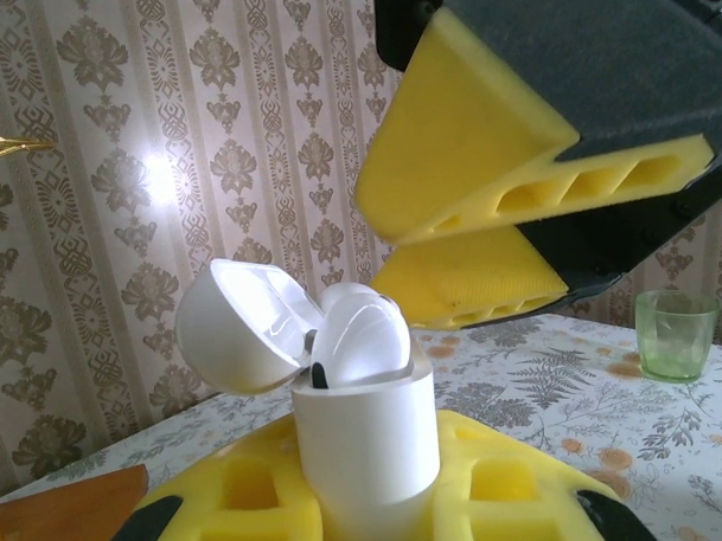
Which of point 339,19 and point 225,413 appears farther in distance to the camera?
point 339,19

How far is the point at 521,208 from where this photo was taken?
0.083 m

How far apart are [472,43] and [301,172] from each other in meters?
0.649

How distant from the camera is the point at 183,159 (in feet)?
1.903

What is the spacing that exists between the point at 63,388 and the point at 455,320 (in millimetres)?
531

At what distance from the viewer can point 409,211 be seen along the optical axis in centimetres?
8.4

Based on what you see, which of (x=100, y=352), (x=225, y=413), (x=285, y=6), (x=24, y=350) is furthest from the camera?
(x=285, y=6)

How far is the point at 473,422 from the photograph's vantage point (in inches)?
3.20

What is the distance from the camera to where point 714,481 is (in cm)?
38.0

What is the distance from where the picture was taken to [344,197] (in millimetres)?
768

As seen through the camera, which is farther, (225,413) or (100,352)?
(225,413)

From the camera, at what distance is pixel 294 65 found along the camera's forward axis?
2.204ft

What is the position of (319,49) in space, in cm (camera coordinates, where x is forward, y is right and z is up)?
(69.7, -6.2, 33.5)

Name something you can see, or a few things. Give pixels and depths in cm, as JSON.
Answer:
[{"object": "white charging case", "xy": [368, 448], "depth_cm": 5.9}]

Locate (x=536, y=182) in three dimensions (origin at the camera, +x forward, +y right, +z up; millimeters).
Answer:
(78, 30, 15)

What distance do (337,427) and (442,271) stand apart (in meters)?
0.095

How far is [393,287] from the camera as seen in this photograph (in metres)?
0.146

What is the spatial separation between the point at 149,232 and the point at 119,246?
39mm
